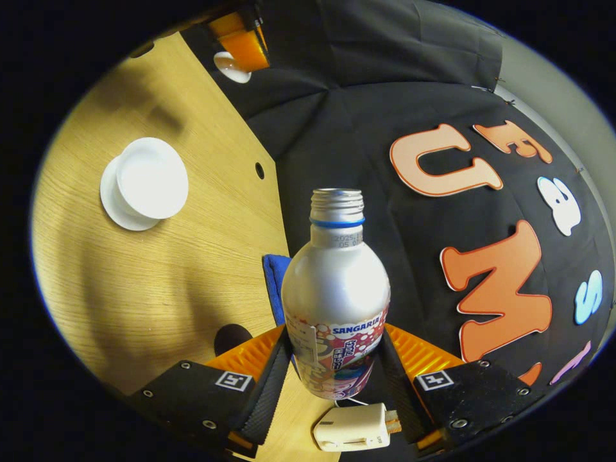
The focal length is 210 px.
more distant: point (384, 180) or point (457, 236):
Point (384, 180).
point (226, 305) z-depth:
25.5 cm.
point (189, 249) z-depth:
23.9 cm.
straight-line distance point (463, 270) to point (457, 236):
7.9 cm.
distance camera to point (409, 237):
37.0 cm.
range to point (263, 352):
9.5 cm.
